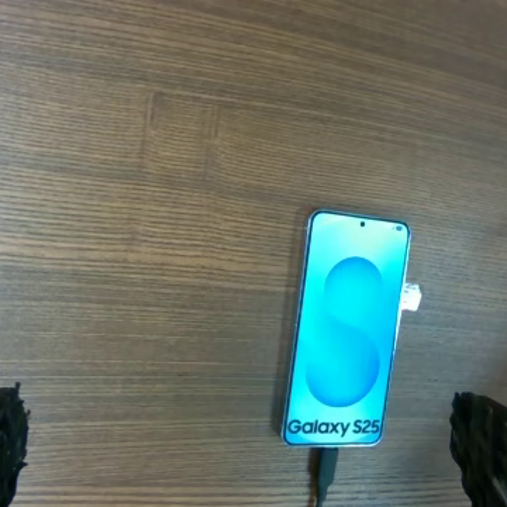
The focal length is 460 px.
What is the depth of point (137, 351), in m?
0.256
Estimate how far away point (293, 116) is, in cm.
27.3
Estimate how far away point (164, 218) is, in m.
0.256
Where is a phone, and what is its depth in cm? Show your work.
Location: (357, 245)
Edge pixels: (332, 445), (361, 216)
Size in the image = sqrt((361 - 332)^2 + (445 - 216)^2) = 231 px
Actual size: about 14.4 cm
Depth = focal length * actual size / size in the image = 460 * 14.4 / 231 = 28.7 cm
